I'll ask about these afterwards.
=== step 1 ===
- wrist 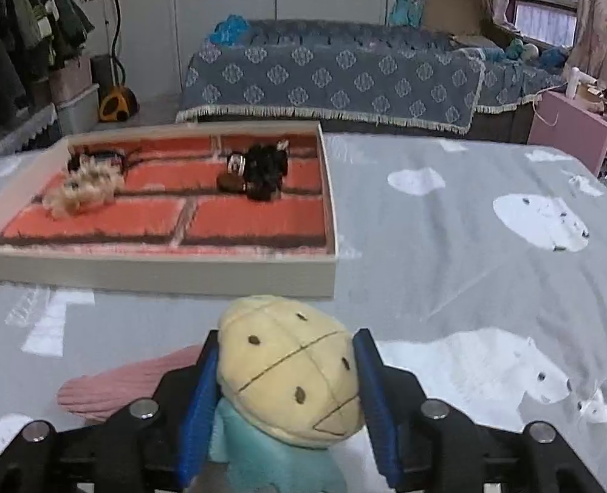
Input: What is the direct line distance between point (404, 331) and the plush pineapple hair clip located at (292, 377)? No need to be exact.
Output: 13 cm
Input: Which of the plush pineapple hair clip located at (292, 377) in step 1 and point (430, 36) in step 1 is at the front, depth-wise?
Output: the plush pineapple hair clip located at (292, 377) in step 1
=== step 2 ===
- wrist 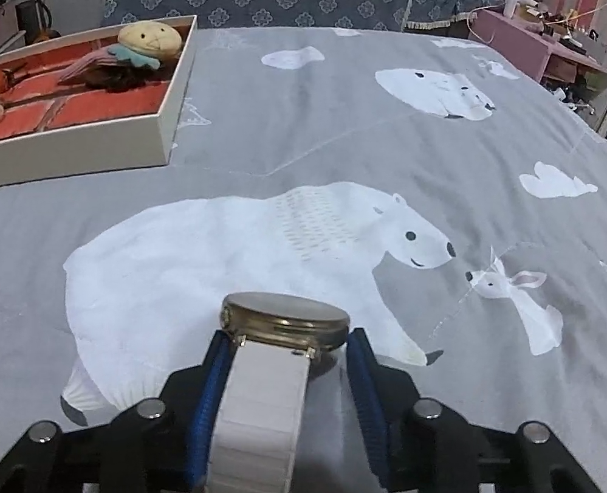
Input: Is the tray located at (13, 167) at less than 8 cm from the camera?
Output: no
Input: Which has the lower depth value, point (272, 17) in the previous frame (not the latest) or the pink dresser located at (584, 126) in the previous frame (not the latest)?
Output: the pink dresser located at (584, 126) in the previous frame (not the latest)
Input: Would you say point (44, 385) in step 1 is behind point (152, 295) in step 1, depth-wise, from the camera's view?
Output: no
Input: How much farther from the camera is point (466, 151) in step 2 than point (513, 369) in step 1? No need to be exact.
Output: 4 cm
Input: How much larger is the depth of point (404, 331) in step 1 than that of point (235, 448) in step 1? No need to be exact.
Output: 13 cm
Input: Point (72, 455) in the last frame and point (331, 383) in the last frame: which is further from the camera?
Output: point (331, 383) in the last frame
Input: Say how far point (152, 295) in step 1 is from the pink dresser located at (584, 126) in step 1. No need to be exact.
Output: 178 cm
